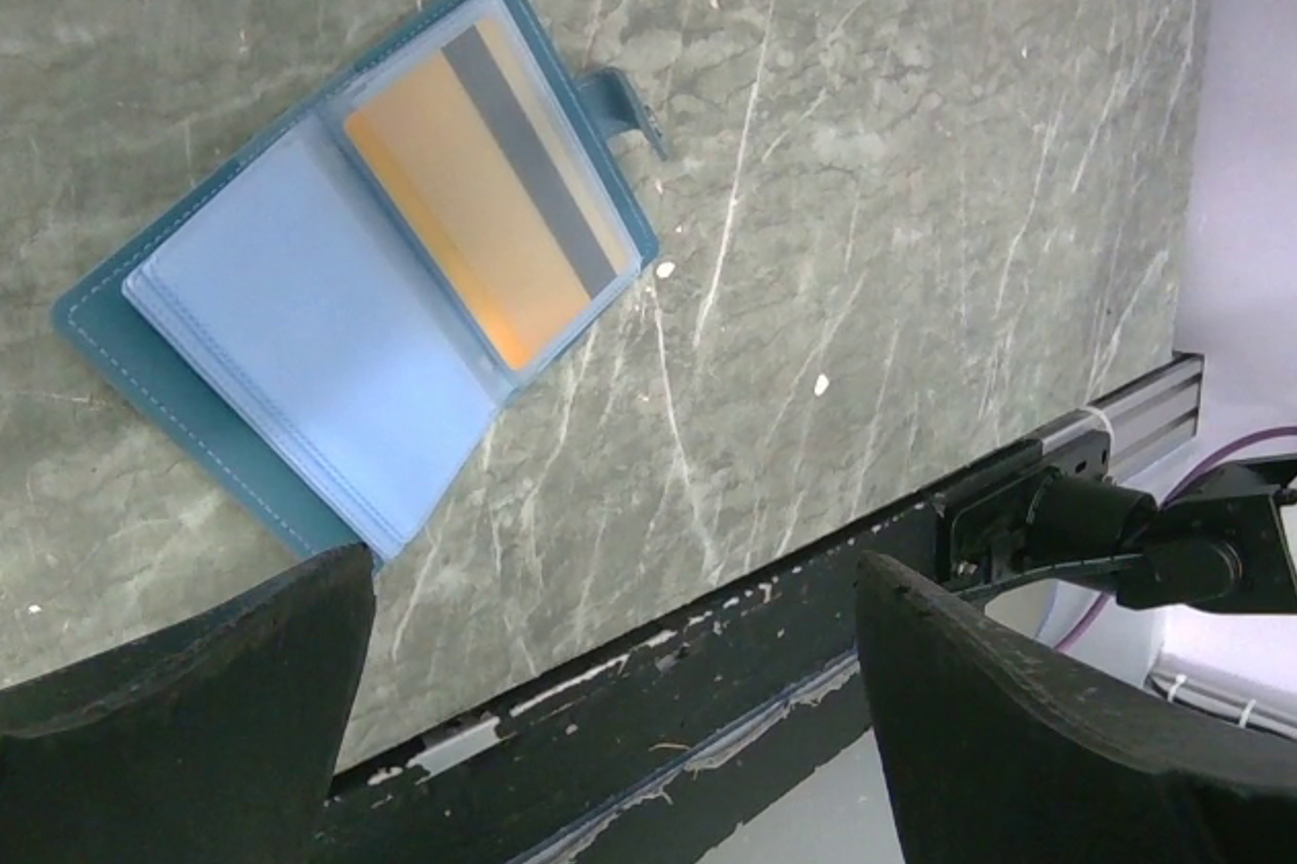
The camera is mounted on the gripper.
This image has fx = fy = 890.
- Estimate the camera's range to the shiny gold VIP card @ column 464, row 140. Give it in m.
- Estimated at 0.244 m.
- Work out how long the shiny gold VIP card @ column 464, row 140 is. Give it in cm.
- Somewhere around 8.6 cm.
